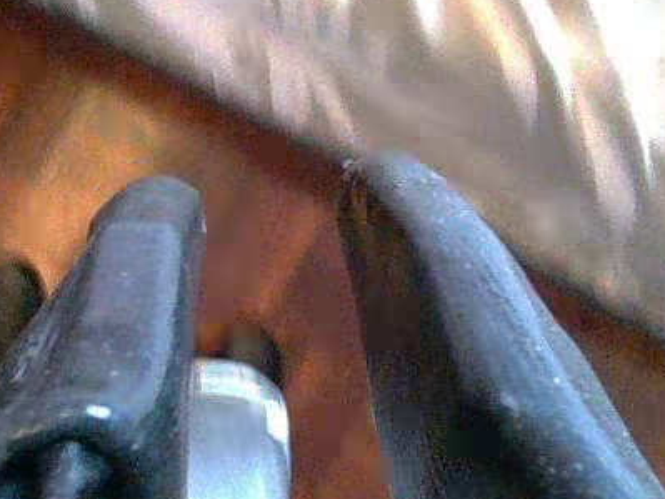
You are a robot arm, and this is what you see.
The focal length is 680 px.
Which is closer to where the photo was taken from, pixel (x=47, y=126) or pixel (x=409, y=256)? Pixel (x=409, y=256)
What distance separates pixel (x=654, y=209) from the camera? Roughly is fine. About 0.35 meters
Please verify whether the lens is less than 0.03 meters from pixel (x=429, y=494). No
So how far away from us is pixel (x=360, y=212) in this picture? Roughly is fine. About 0.09 meters
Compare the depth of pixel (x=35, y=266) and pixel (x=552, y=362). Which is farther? Pixel (x=35, y=266)
